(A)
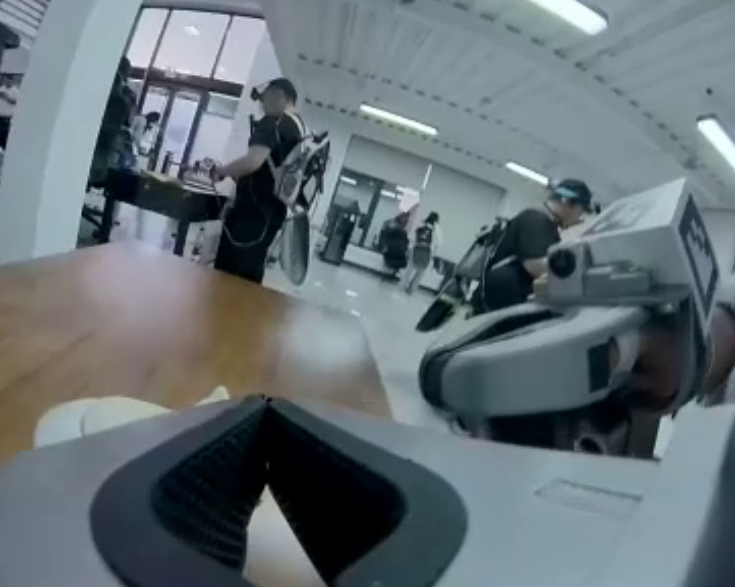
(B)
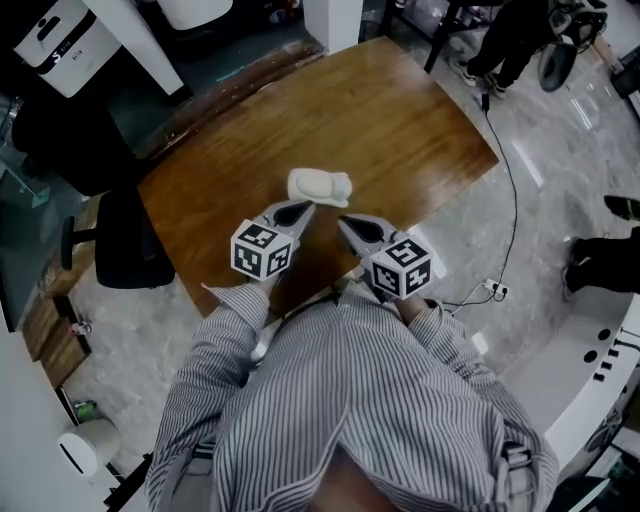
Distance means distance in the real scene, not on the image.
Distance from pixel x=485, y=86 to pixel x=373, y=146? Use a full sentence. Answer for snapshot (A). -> Pixel x=485, y=86 lies at a distance from pixel x=373, y=146 of about 1.61 m.
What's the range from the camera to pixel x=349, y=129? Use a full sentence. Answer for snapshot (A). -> The scene depth at pixel x=349, y=129 is 3.91 m.
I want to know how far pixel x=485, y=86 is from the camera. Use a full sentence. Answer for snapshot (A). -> The distance from the camera to pixel x=485, y=86 is 3.28 m.
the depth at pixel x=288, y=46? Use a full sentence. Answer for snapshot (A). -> The picture puts pixel x=288, y=46 at a depth of 2.99 m.
